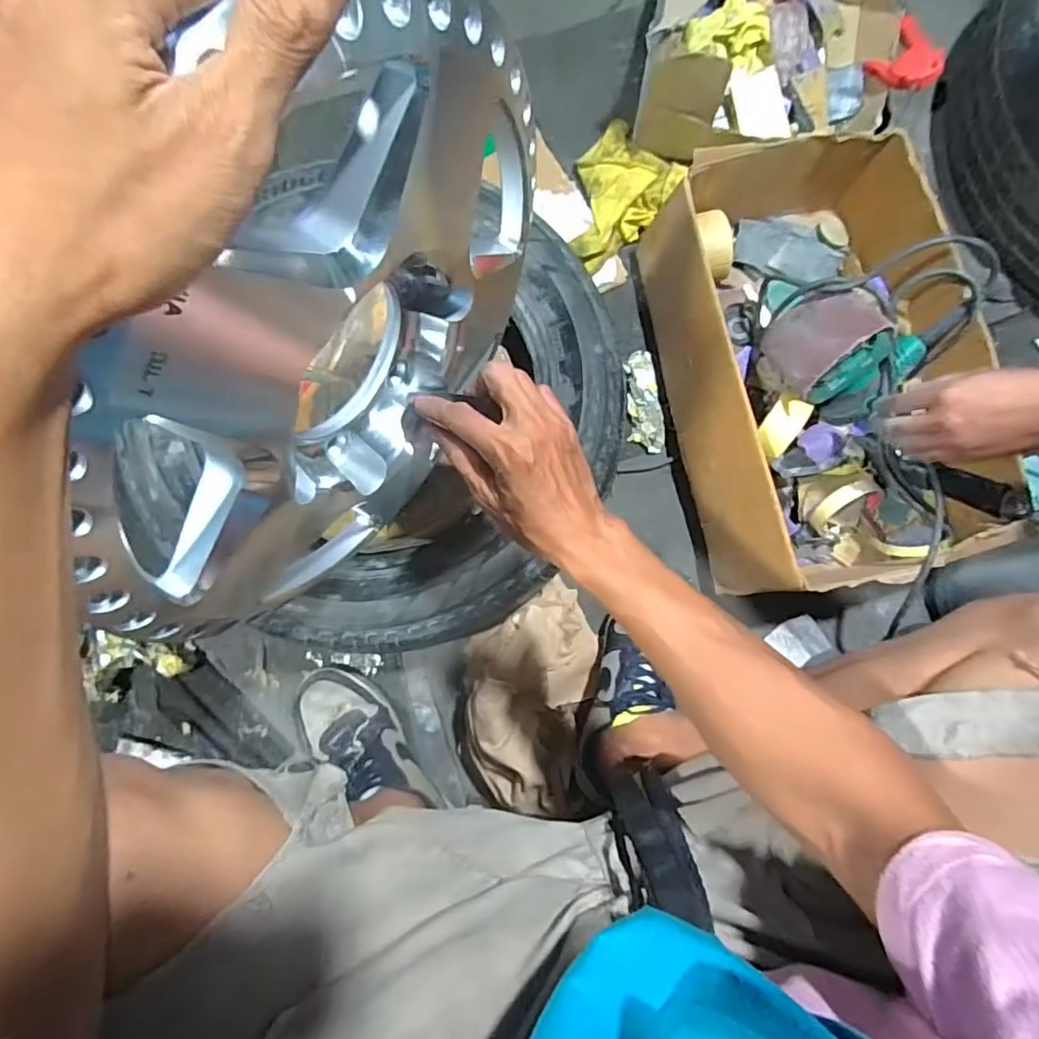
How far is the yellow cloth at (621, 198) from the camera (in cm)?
76.0
